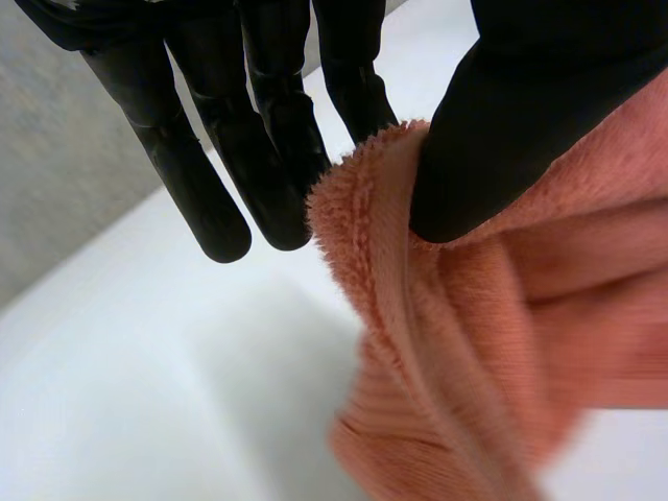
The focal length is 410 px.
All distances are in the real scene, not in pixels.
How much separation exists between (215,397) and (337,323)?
0.103m

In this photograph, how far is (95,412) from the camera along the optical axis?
0.335 meters

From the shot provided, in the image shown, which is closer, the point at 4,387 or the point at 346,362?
the point at 346,362

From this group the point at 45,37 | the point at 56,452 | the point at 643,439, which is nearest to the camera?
the point at 643,439

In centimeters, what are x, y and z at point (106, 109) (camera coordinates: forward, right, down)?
(57.0, -32.0, -20.4)

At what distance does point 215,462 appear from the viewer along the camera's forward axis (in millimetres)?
257

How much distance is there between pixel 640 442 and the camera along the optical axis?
0.590 feet

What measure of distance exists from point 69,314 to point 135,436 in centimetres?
25.4

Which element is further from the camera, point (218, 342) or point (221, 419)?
point (218, 342)

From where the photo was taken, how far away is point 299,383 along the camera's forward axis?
10.77 inches

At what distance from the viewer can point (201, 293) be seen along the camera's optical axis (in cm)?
39.1

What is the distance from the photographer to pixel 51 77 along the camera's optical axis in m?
0.522

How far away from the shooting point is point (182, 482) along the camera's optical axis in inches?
10.10

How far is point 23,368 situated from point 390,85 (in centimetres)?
55.3

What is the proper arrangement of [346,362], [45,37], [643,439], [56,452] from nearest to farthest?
1. [643,439]
2. [346,362]
3. [56,452]
4. [45,37]

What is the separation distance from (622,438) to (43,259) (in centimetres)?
68.6

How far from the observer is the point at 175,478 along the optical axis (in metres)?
0.260

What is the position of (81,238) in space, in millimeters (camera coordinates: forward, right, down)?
(607, -378, -23)

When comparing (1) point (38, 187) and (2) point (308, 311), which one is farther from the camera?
(1) point (38, 187)

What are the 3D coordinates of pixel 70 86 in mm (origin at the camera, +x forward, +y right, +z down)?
(537, -350, -222)

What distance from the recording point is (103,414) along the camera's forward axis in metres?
0.330

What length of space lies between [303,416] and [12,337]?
453mm

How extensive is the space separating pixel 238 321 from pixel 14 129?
43.1 centimetres
